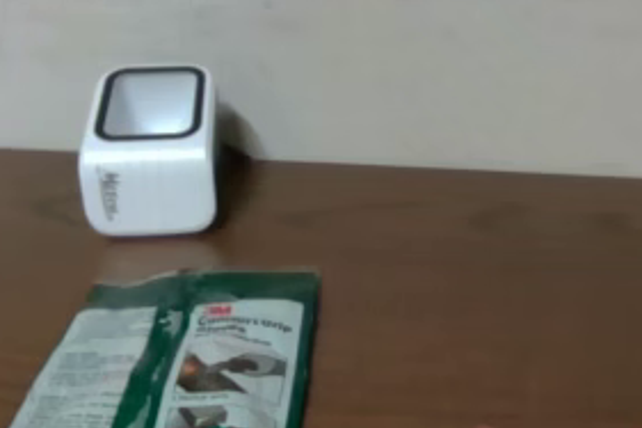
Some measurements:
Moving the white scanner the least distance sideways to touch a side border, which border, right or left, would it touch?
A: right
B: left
B: left
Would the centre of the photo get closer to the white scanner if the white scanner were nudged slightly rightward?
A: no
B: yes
B: yes
